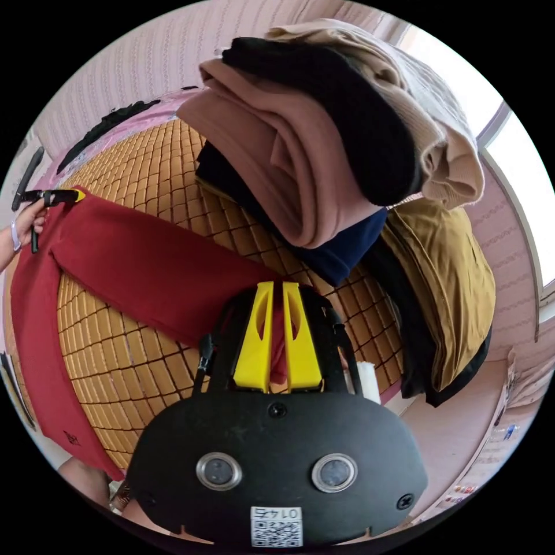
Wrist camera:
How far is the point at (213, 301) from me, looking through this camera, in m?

0.15 m

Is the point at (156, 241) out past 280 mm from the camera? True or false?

false

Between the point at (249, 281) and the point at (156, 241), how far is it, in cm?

12 cm

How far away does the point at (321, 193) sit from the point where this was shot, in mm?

74 mm

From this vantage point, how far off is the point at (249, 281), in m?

0.16 m

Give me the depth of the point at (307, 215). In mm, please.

84 mm

